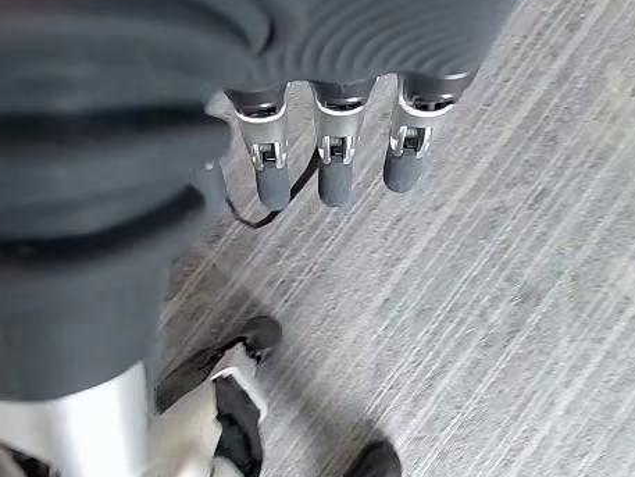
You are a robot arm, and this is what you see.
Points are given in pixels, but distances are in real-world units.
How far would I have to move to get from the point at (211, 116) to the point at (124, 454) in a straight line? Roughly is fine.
approx 0.11 m

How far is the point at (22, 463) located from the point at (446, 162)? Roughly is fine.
Approximately 0.59 m.

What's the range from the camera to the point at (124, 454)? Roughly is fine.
0.13 m from the camera.

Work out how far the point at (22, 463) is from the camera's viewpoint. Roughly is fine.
0.12 m from the camera.

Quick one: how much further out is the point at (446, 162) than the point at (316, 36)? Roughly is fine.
Depth difference is 0.56 m.

